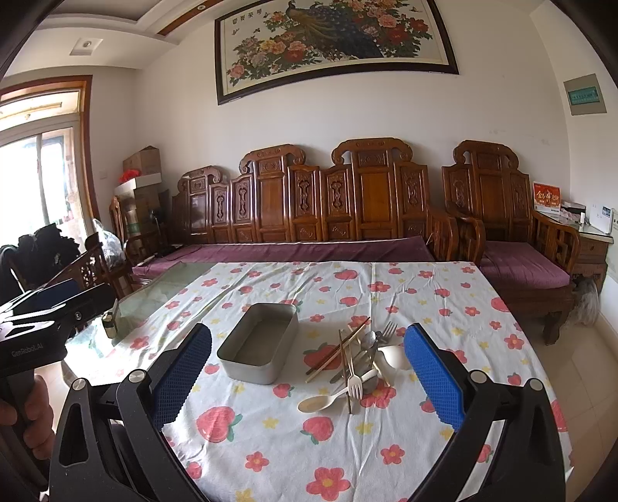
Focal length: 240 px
Do you think the pale spoon at (320,402) or the flowered tablecloth at (293,443) is closer to the camera?
=> flowered tablecloth
Between the empty metal tin at (257,344) and the pale fork at (353,380), which is at greater depth?
=> empty metal tin
What depth does the camera see pixel (330,113) at in centimetres?
=> 136.7
